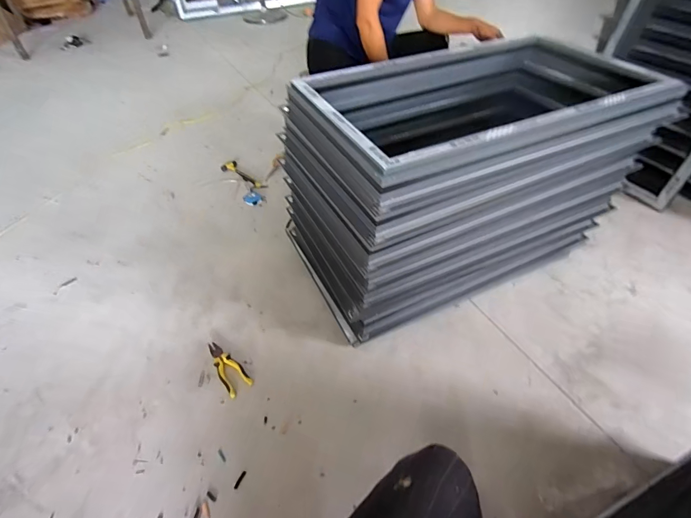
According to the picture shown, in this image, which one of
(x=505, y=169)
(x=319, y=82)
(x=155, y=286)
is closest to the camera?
(x=505, y=169)

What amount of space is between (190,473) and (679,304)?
1517 millimetres

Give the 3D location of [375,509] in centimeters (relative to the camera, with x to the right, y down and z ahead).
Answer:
(3.4, 28.3, 43.8)

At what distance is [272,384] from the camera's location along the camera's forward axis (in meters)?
1.08

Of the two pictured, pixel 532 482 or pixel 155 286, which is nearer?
pixel 532 482

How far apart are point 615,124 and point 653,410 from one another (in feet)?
2.49

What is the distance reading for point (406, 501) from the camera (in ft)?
1.43

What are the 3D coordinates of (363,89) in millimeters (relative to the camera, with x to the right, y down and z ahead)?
(53, -486, 1112)

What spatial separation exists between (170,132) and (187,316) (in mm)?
1272

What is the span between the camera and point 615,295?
4.324ft

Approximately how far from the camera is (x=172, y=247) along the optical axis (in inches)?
58.32

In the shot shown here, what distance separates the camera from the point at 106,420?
1011 millimetres

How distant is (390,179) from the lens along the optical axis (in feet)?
2.33

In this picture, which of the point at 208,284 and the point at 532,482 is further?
the point at 208,284

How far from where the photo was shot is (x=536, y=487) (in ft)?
2.93

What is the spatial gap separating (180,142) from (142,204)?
1.577 ft

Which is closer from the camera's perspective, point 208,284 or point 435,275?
point 435,275

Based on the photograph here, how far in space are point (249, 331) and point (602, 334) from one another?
108.0 centimetres

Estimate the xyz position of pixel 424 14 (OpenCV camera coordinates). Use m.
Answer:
(0.329, -1.025, 1.622)

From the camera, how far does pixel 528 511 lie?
853 millimetres

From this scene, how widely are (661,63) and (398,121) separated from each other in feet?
3.57

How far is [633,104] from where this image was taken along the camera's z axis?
0.90 meters

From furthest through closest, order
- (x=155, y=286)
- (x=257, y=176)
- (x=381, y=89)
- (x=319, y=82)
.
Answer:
(x=257, y=176)
(x=155, y=286)
(x=381, y=89)
(x=319, y=82)
